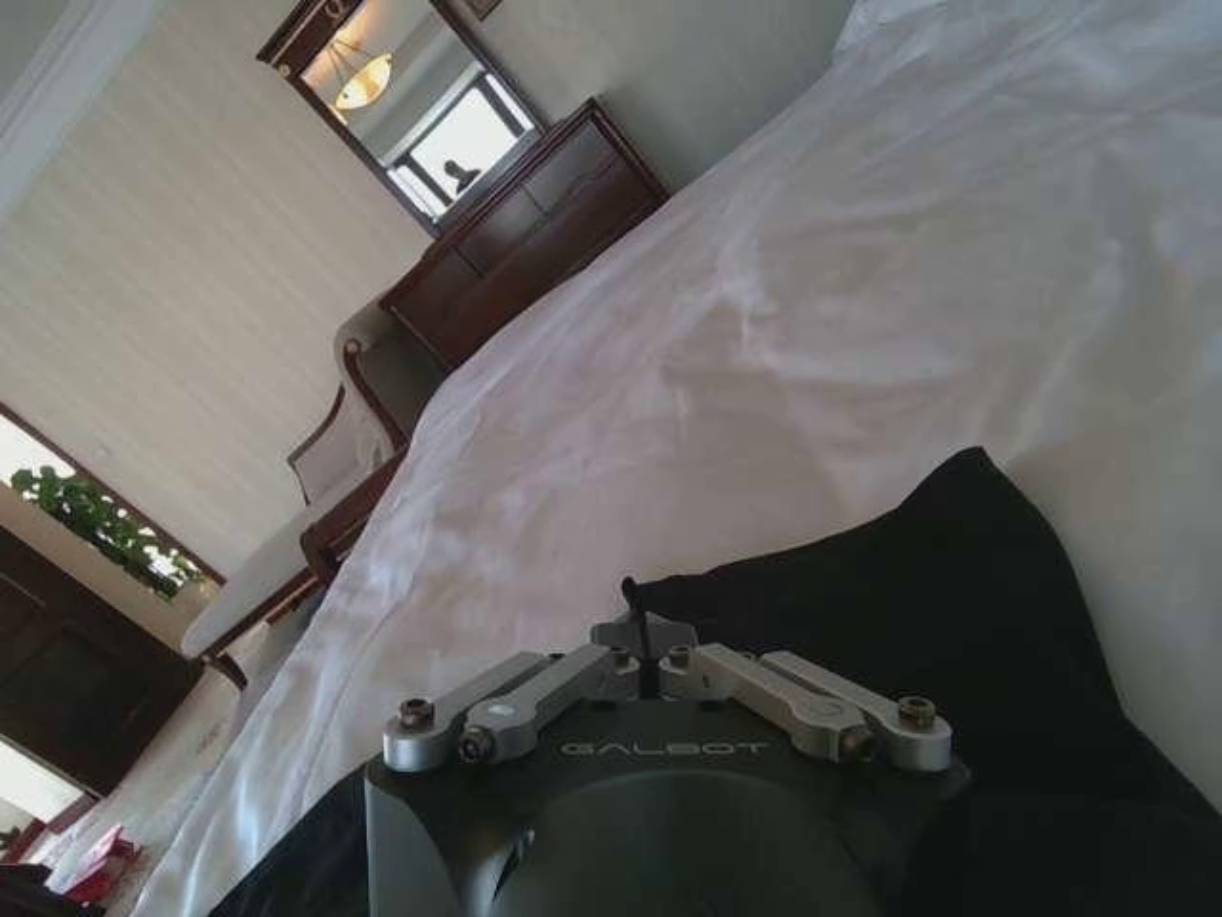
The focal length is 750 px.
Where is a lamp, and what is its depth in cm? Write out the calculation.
Pixel: (363, 81)
Endpoints: (336, 75), (389, 68)
Apparent size = sqrt((389 - 336)**2 + (75 - 68)**2) = 53 px
Physical size ~ 22.2 cm
Depth = focal length * physical size / apparent size = 750 * 22.2 / 53 = 314.2 cm
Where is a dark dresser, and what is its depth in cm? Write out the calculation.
Pixel: (579, 190)
Endpoints: (407, 325), (631, 146)
Apparent size = sqrt((631 - 407)**2 + (325 - 146)**2) = 287 px
Physical size ~ 113.3 cm
Depth = focal length * physical size / apparent size = 750 * 113.3 / 287 = 296.1 cm
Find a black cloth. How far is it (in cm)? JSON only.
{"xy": [944, 600], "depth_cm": 27.2}
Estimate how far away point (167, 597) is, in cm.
527.3
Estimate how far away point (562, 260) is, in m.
2.94
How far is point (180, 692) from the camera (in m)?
4.61
